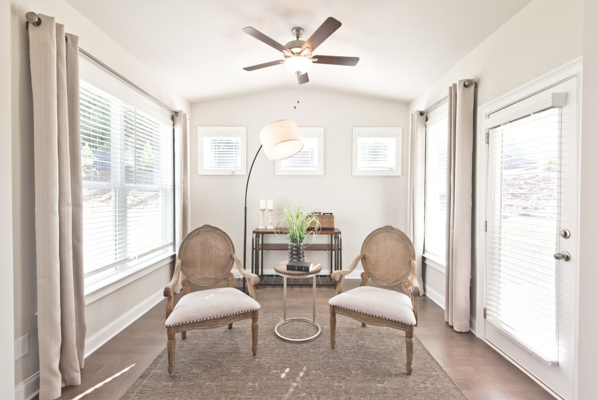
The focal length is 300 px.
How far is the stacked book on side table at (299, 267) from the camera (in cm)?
273.4
